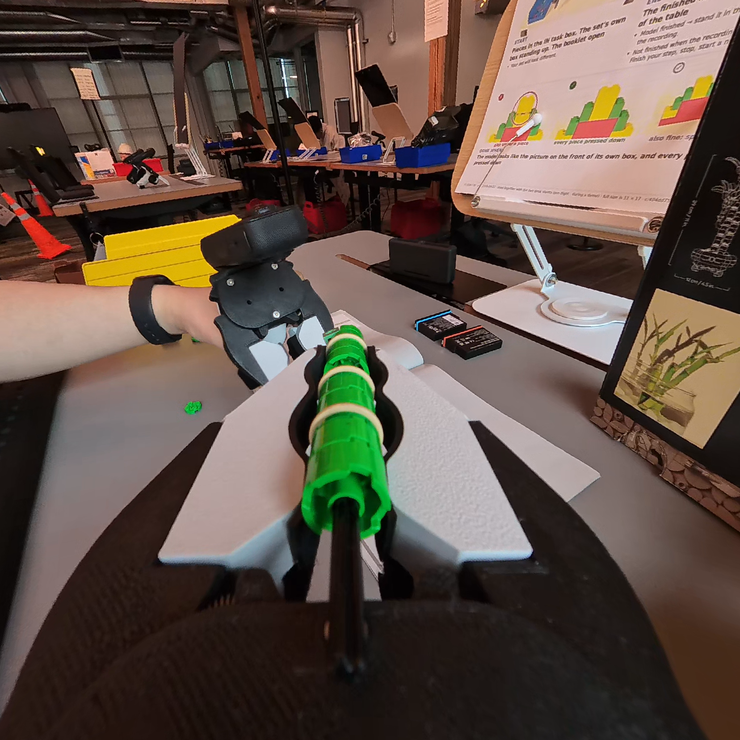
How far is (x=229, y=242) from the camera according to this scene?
0.236m

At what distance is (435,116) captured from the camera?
6.728 feet

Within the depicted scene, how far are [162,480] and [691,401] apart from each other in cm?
29.4

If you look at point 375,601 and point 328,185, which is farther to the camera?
point 328,185

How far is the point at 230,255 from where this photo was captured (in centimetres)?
24.5

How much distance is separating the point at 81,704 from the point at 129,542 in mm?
25

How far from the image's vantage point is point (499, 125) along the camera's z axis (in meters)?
0.424

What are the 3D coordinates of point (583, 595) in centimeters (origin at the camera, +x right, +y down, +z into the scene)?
(3.4, 3.6, 5.9)

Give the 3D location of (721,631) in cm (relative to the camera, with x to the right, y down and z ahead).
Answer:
(17.3, 13.0, 18.5)

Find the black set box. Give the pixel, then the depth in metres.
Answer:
[712, 275], 0.215 metres

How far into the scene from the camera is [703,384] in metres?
0.230

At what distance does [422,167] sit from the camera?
7.089ft

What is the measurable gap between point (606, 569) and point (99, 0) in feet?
24.337

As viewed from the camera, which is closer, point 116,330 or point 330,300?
point 116,330

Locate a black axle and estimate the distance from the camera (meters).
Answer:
(347, 596), 0.052 meters

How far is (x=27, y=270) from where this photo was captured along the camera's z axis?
145.26 inches

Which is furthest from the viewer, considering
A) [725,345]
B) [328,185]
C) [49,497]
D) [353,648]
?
[328,185]

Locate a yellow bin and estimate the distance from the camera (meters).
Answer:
(155,253), 0.529 meters

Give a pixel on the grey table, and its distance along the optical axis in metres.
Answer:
(117,416), 0.359 metres

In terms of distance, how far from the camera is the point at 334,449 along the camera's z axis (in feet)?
0.233

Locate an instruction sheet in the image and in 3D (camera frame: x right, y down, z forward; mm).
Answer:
[585, 68], at (196, -277, 350)

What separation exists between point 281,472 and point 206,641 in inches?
1.37
